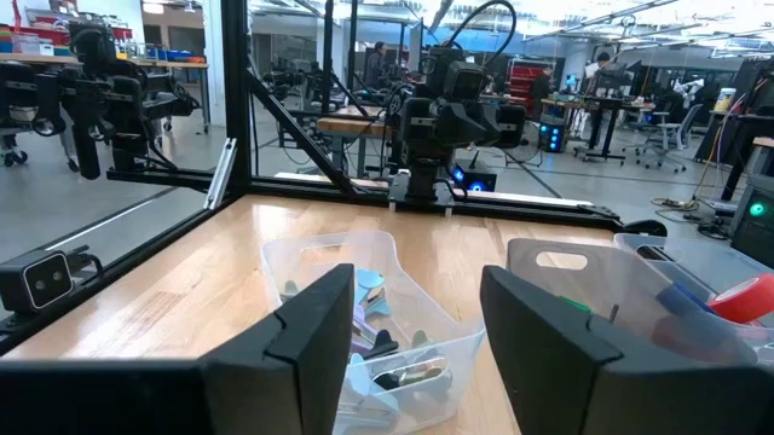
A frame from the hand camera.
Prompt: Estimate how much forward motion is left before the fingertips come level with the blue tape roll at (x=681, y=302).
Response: 203 mm

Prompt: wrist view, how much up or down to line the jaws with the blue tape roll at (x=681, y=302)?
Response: Down 137 mm

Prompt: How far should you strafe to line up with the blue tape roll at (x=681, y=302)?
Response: Right 253 mm

